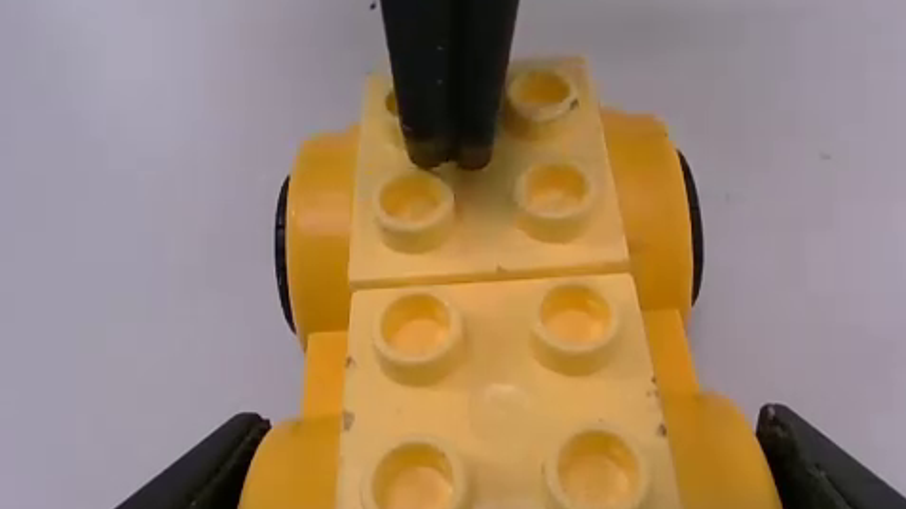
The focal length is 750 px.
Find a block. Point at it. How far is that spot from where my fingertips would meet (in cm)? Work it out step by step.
Where the fingertips would meet: at (509, 452), depth: about 9.5 cm
Block: at (508, 492), depth: about 6.7 cm
Forward = object depth - fingertip depth = 6.7 - 9.5 = -2.8 cm
Right of the fingertips: about 0.0 cm
Down from the fingertips: about -0.7 cm
Distance = sqrt(forward^2 + right^2 + down^2) = sqrt((-2.8)^2 + 0.0^2 + (-0.7)^2) = 2.9 cm
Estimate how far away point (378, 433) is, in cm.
7.1
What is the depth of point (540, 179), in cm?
8.8
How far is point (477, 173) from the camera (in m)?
0.090
